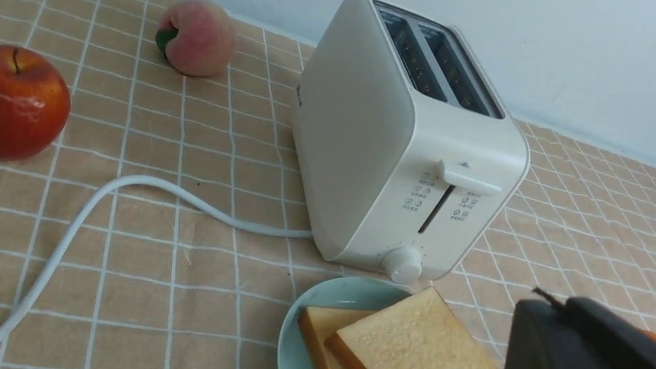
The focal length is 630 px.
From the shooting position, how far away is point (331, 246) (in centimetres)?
50.2

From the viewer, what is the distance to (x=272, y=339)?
1.461 ft

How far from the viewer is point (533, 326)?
0.105m

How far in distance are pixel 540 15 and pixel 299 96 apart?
1.418ft

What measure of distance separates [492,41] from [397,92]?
489mm

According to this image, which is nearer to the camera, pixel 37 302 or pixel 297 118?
pixel 37 302

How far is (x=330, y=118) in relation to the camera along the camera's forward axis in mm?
543

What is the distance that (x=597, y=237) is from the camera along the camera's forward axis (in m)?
0.793

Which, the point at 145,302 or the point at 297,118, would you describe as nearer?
the point at 145,302

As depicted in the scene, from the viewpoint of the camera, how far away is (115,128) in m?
0.521

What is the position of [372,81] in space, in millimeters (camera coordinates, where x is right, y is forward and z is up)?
(34, 491, 81)

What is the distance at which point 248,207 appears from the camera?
0.531 metres

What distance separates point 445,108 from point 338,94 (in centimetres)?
11.8

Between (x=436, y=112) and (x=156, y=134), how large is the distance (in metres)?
0.244

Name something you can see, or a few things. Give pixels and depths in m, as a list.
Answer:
- top slice (417, 365): 0.455 m

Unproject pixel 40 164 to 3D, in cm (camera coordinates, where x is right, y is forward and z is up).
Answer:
(-21.1, 45.7, 1.5)

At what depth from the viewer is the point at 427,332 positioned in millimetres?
482

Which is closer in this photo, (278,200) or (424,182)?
(424,182)
